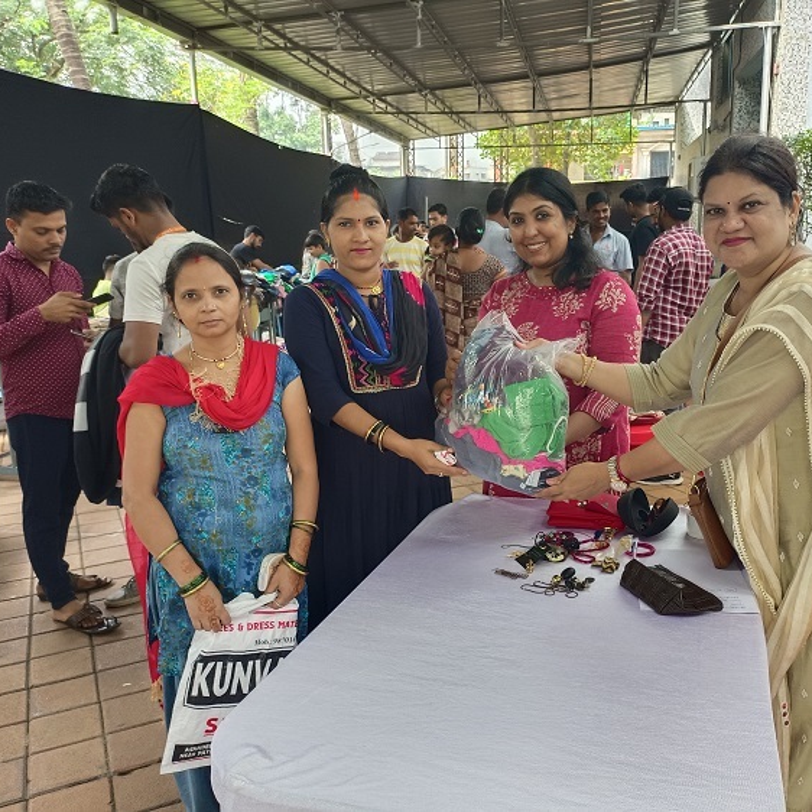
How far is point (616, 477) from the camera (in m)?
1.632
